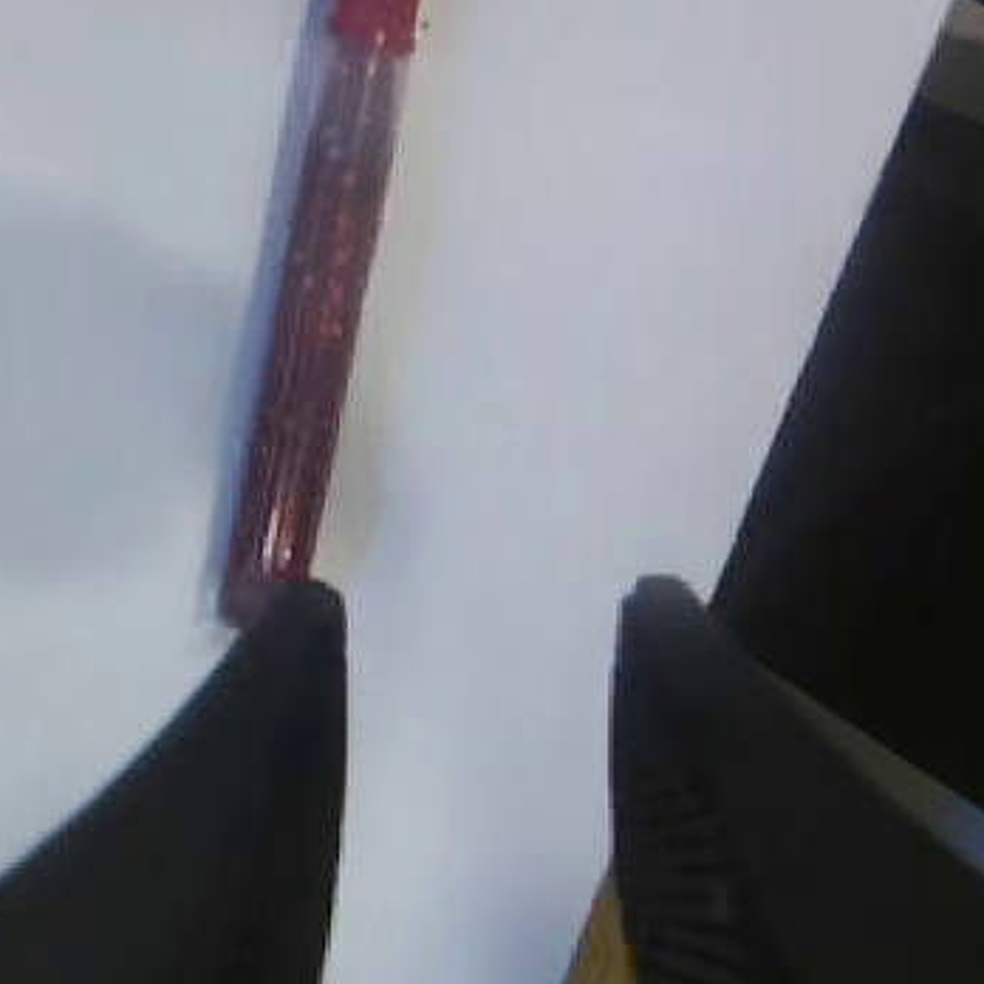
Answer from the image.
[INFO] tool tip to the red glitter glue tube along axis: 9.5 centimeters
[INFO] Vertical TCP aim correction toward the red glitter glue tube (wrist cam): up
[INFO] the red glitter glue tube side-to-side offset relative to the gripper: left: 2.2 centimeters
